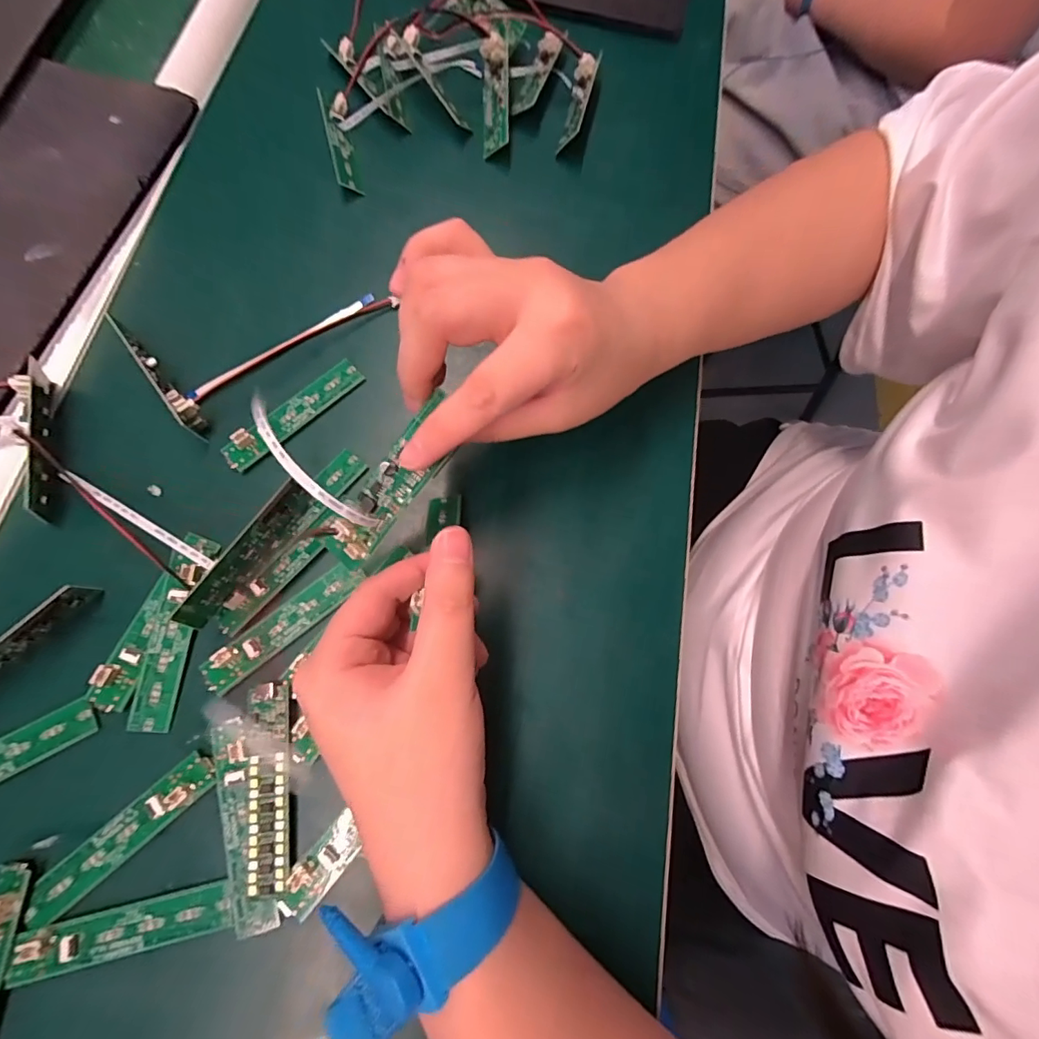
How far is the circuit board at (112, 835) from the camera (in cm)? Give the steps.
Edges: (24, 919), (213, 764)
True span ≈ 10.2 cm
Span in the image = sqrt((213 - 24)^2 + (919 - 764)^2) = 244 px
Focal length ≈ 480 px
Distance from the camera = focal length * true span / span in the image = 480 * 10.2 / 244 = 20.1 cm
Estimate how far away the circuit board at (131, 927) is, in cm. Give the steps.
Edges: (10, 963), (228, 903)
True span ≈ 9.2 cm
Span in the image = sqrt((228 - 10)^2 + (963 - 903)^2) = 226 px
Distance from the camera = focal length * true span / span in the image = 480 * 9.2 / 226 = 19.5 cm
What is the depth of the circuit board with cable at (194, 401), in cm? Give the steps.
Edges: (110, 326), (398, 305)
True span ≈ 16.1 cm
Span in the image = sqrt((398 - 110)^2 + (326 - 305)^2) = 289 px
Distance from the camera = focal length * true span / span in the image = 480 * 16.1 / 289 = 26.7 cm
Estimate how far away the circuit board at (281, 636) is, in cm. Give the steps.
Edges: (205, 684), (359, 568)
True span ≈ 9.2 cm
Span in the image = sqrt((359 - 205)^2 + (684 - 568)^2) = 193 px
Distance from the camera = focal length * true span / span in the image = 480 * 9.2 / 193 = 22.9 cm
